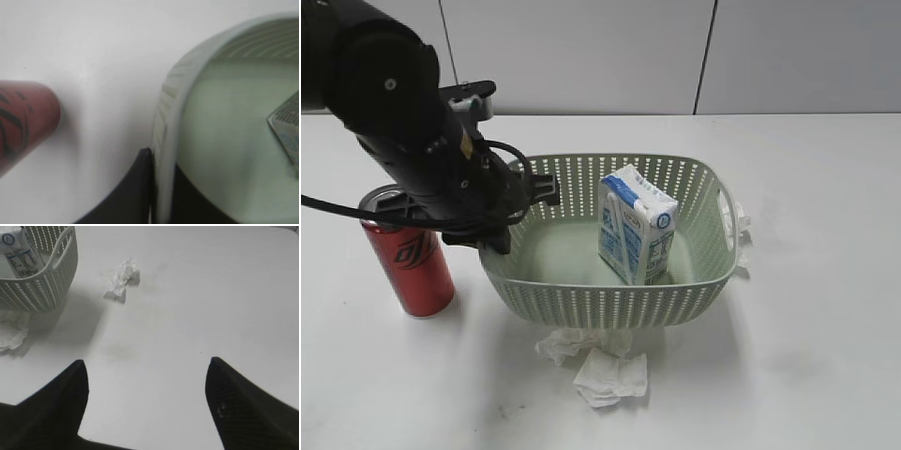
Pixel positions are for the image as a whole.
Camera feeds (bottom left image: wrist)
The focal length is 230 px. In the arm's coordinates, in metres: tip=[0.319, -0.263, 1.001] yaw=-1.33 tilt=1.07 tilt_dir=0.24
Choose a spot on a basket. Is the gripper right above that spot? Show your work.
Basket: pixel (41, 286)
Where the gripper would land: (148, 448)
Offset right in the picture ≈ -0.132 m
Offset up in the picture ≈ 0.170 m
Picture right, in the arm's axes = (cos(yaw), sin(yaw)) = (cos(-1.33), sin(-1.33)) = (0.238, -0.971)
Picture up, in the arm's axes = (-sin(yaw), cos(yaw)) = (0.971, 0.238)
Move = offset right × picture right + offset up × picture up = -0.132 × (0.238, -0.971) + 0.170 × (0.971, 0.238) = (0.134, 0.169) m
New position = tip + move = (0.319, -0.263) + (0.134, 0.169) = (0.453, -0.094) m
Length of the move = √(0.134² + 0.169²) = 0.216 m
Lined up (within 0.02 m)? 0.216 ≥ 0.02, so no
